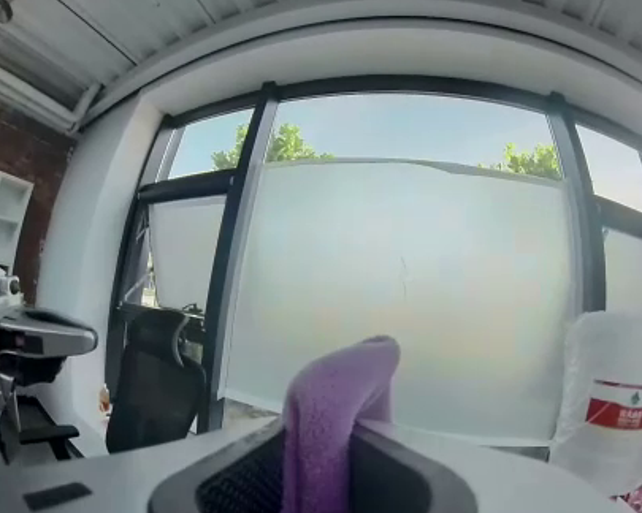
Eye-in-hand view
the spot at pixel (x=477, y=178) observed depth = 1048 mm
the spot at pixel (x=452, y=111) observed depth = 1206 mm
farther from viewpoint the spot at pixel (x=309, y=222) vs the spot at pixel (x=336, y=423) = the spot at pixel (x=309, y=222)
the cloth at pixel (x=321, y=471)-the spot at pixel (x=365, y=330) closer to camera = the cloth at pixel (x=321, y=471)
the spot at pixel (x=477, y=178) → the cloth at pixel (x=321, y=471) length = 1328 mm
